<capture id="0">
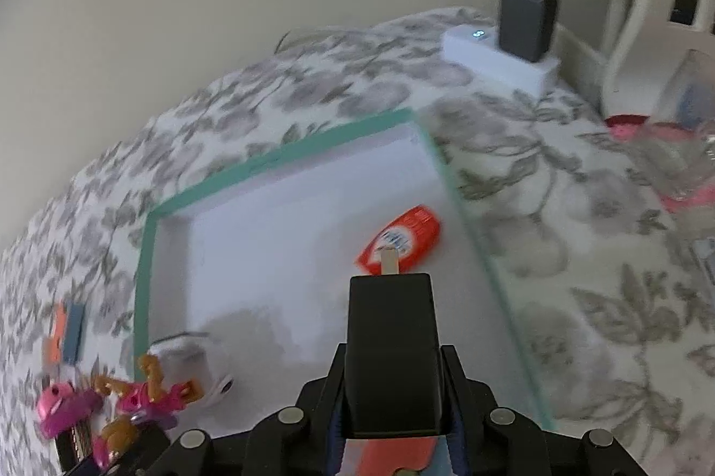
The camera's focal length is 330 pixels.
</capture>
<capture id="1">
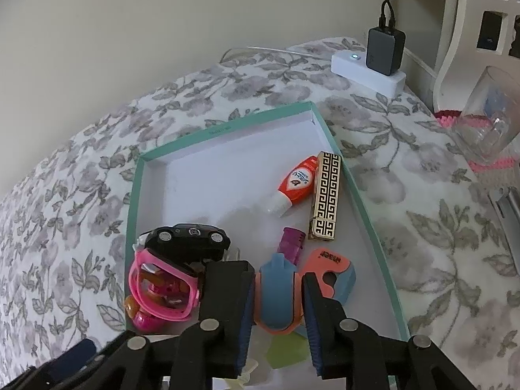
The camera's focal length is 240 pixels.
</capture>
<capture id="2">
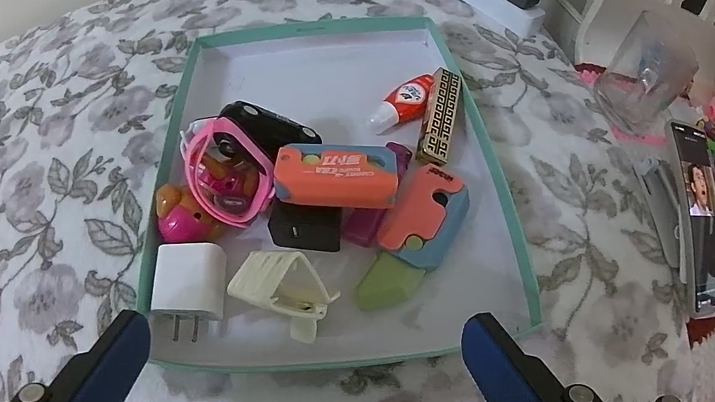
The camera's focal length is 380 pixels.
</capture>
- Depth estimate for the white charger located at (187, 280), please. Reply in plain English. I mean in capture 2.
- Its depth is about 21.1 centimetres.
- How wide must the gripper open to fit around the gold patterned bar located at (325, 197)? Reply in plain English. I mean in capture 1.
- I'd put it at 2.2 centimetres.
